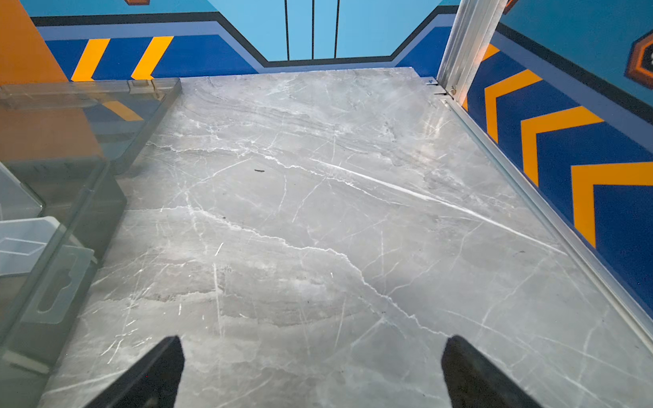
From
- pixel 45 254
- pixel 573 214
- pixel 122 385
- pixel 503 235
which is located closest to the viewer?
pixel 122 385

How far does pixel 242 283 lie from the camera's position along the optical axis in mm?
194

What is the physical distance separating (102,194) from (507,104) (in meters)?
0.464

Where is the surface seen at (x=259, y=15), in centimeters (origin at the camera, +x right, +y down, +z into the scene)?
(-9.2, -24.3, 35.7)

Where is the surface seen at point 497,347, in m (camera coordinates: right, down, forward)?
(0.108, 0.086, 0.179)

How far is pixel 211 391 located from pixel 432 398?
0.417ft

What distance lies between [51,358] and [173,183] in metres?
0.147

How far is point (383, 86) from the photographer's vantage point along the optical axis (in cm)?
39.3

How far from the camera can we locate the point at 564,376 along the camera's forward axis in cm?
17.2

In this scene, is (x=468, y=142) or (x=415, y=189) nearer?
(x=415, y=189)

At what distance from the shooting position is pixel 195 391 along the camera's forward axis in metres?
0.153

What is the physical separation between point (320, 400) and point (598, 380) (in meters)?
0.167

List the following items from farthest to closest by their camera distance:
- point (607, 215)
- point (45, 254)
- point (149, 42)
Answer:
point (149, 42) > point (607, 215) > point (45, 254)

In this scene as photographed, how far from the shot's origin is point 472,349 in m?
0.085

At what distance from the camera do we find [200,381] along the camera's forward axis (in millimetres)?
156

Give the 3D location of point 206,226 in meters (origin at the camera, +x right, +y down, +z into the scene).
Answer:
(-0.103, 0.018, 0.223)

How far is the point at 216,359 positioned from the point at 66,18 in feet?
1.432

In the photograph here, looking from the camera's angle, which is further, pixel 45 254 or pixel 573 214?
pixel 573 214

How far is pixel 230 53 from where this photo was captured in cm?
38.2

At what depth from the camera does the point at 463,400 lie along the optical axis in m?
0.087

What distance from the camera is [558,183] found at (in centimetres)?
31.4

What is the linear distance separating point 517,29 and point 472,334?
361mm

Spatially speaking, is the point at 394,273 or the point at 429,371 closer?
the point at 429,371
